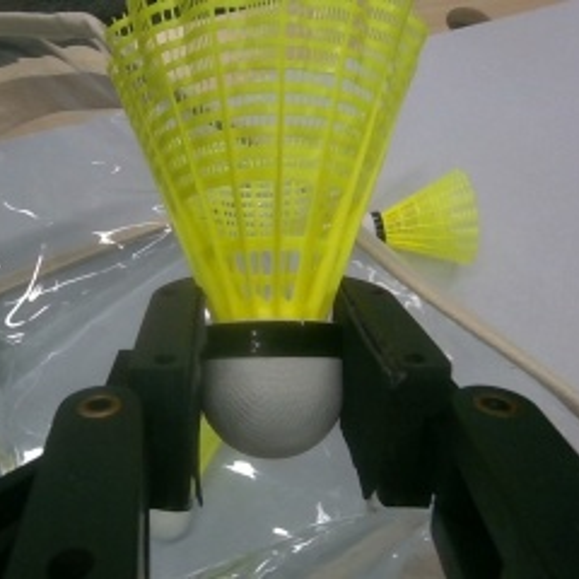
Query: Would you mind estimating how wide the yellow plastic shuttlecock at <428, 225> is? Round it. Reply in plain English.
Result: 2 in wide.
